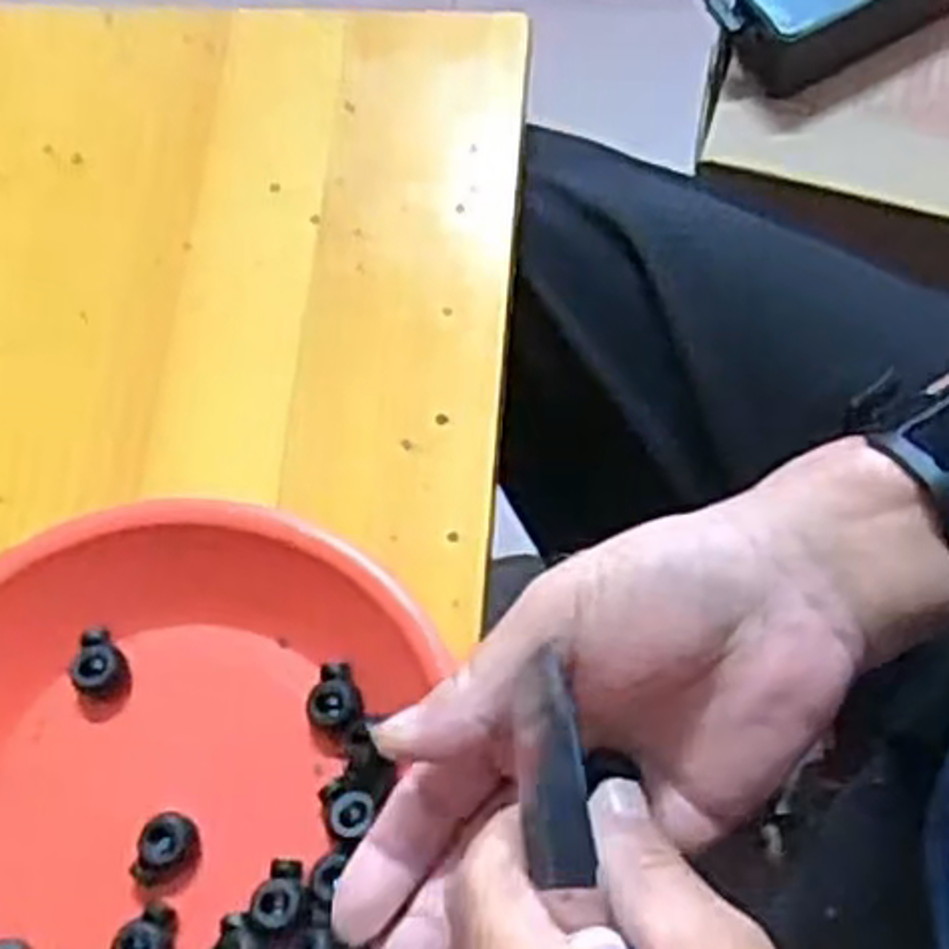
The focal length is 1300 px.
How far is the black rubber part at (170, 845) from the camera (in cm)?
41.3
